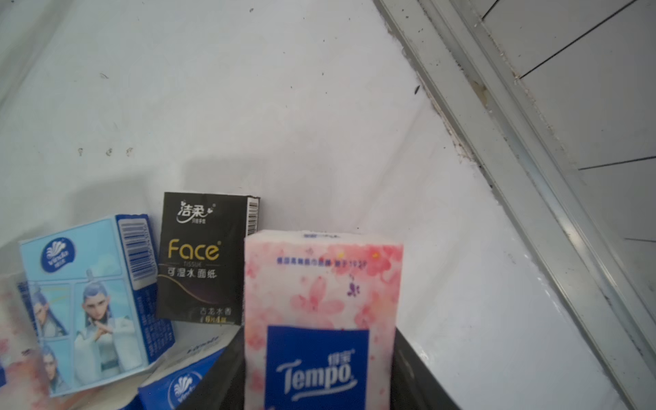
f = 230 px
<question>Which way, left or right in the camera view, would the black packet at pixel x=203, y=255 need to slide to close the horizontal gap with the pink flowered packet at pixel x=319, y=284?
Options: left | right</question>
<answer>right</answer>
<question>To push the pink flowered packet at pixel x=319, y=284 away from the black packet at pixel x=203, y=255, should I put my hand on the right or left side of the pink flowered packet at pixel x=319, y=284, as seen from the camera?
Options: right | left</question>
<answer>left</answer>
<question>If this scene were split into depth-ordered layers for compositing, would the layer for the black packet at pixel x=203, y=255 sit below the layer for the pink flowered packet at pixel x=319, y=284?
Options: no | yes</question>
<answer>yes</answer>
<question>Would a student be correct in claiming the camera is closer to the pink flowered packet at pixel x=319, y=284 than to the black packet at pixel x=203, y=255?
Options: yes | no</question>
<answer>yes</answer>
